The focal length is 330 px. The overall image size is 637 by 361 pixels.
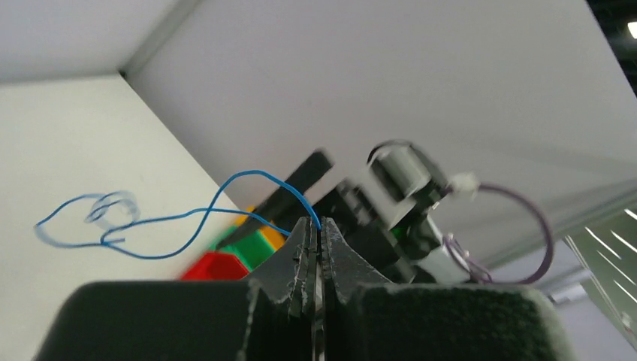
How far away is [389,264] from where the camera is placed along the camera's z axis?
0.282 meters

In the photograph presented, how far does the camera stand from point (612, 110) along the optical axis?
0.698 meters

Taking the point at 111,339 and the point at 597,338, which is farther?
the point at 597,338

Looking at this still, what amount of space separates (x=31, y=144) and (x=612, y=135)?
1.155 m

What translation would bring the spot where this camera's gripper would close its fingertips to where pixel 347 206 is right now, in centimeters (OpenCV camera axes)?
(2.5, 0.4, 16.7)

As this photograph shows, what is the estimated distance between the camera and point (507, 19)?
665mm

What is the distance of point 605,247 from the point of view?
2509 millimetres

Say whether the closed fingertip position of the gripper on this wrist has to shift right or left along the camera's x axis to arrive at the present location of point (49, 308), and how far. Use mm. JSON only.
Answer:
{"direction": "left", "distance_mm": 375}

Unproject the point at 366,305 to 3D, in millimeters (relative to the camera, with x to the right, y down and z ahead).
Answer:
(4, 12, 32)

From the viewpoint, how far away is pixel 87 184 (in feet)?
1.928

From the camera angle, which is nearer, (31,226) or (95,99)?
(31,226)

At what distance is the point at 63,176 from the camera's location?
56.1 centimetres

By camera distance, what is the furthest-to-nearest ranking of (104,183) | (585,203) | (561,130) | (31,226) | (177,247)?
(585,203)
(561,130)
(177,247)
(104,183)
(31,226)

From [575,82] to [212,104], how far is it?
84.3 cm

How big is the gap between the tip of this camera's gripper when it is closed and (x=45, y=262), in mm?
524

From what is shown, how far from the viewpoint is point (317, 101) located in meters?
0.797

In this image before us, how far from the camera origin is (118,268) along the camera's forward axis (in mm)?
550

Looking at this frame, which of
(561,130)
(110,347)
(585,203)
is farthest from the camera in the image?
(585,203)

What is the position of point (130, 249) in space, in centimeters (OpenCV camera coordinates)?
(-35.1, 12.0, 58.8)

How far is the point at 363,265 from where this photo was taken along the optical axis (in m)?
0.087

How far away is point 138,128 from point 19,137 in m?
0.250

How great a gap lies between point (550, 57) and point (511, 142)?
0.627 ft

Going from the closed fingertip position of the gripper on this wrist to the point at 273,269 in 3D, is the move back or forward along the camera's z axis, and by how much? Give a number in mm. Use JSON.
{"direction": "back", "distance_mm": 65}

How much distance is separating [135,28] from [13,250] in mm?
513

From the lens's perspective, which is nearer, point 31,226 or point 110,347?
point 110,347

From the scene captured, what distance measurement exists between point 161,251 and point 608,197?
3.334ft

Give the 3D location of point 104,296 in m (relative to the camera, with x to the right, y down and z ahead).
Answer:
(-0.022, 0.011, 0.032)
